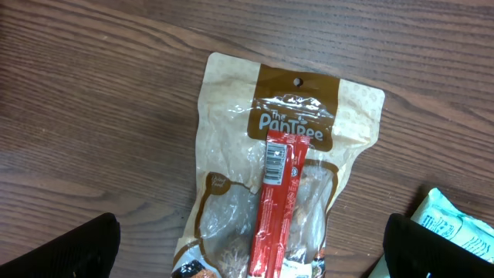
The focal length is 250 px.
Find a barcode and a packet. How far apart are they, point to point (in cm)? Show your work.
Barcode: pixel (276, 149), depth ≈ 19.6 cm
Packet: pixel (258, 99), depth ≈ 20.3 cm
Offset across the image ≈ 4.3 cm
Depth offset = 20.3 - 19.6 = 0.7 cm
Distance = sqrt(offset across the image^2 + depth offset^2) = sqrt(4.3^2 + 0.7^2) = 4.4 cm
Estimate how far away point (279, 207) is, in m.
0.203
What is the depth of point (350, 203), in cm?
23.9
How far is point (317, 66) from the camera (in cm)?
21.4
